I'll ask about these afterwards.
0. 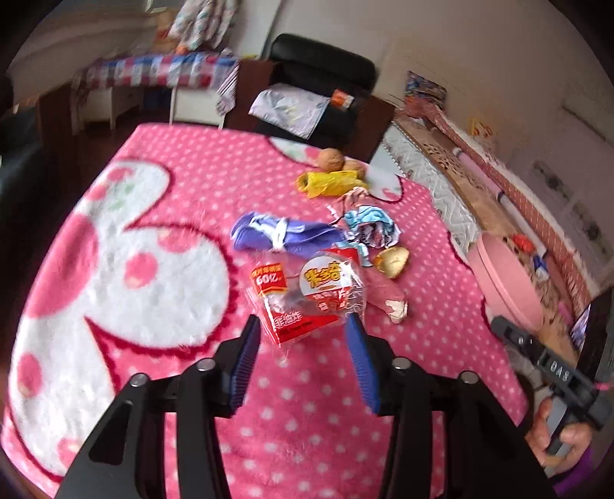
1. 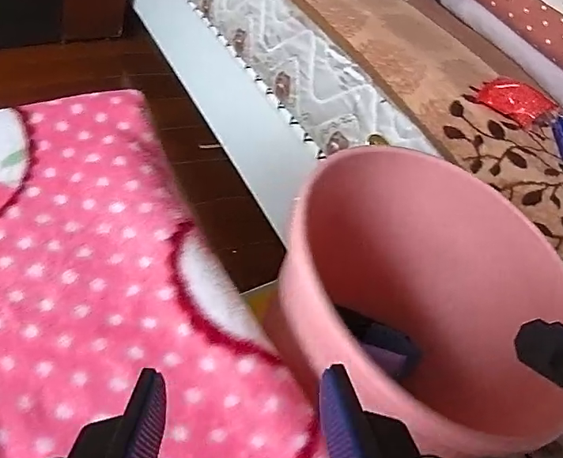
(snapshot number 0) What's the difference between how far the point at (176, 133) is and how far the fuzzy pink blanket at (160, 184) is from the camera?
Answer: 5.8 cm
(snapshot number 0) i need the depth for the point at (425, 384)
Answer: 6.4 cm
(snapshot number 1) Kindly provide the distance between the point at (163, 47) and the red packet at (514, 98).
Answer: 90.0 cm
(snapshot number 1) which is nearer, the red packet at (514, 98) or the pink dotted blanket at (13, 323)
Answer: The pink dotted blanket
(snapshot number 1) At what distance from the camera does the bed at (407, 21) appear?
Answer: 63.3 cm
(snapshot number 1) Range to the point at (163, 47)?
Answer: 113.7 cm
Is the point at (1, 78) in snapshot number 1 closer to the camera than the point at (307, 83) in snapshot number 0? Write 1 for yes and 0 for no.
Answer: 1
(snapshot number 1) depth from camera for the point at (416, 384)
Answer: 43.2 cm
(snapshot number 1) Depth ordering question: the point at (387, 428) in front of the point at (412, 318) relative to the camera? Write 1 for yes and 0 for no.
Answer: 1
